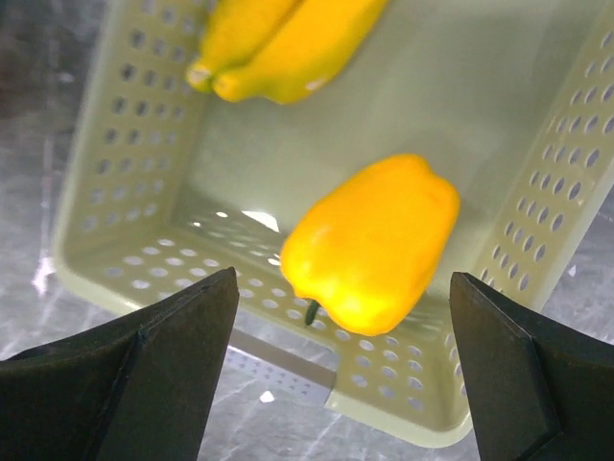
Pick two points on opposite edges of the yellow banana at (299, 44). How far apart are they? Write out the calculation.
Real size ≈ 3.4 cm
Edge pixels: (283, 25), (330, 79)
Apparent size = √((330 - 283)² + (79 - 25)²) = 72 px
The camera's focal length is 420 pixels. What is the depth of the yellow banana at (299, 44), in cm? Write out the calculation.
Distance = focal length · real size / apparent size = 420 · 3.4 / 72 = 19.8 cm
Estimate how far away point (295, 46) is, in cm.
20.4
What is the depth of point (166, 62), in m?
0.198
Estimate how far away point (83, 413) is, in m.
0.067
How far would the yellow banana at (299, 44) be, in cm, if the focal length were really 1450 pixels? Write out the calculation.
Distance = focal length · real size / apparent size = 1450 · 3.4 / 72 = 68.5 cm
